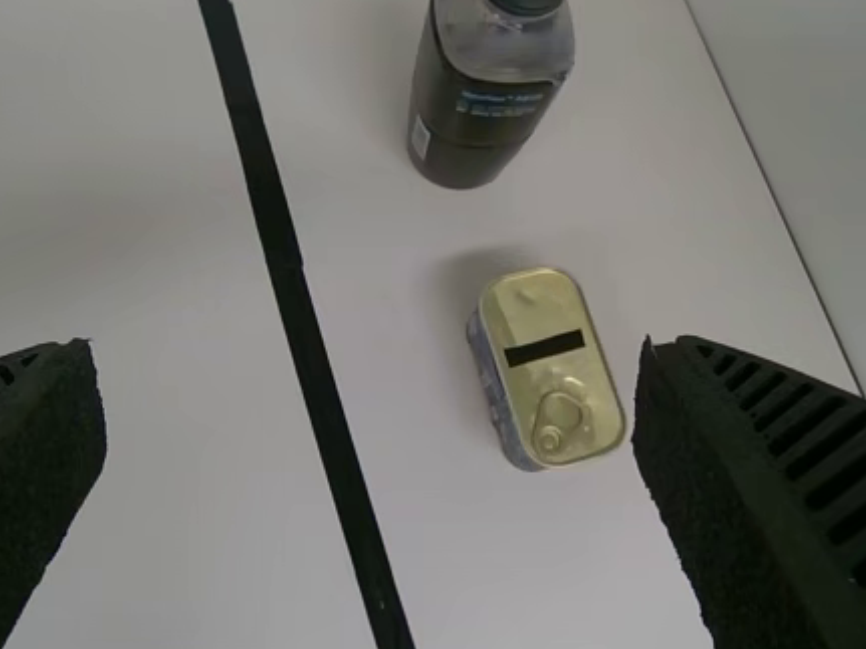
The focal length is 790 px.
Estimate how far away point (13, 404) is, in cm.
9.5
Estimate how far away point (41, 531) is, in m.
0.10
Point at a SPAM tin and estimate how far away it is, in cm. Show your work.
Pixel: (541, 372)
Opposite edges: (513, 274), (572, 462)
Size in the image = √((572 - 513)² + (462 - 274)²) = 197 px
Real size ≈ 9.9 cm
Depth = focal length × real size / size in the image = 790 × 9.9 / 197 = 39.7 cm
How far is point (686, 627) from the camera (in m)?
0.41
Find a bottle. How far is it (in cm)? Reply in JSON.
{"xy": [483, 81], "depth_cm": 36.0}
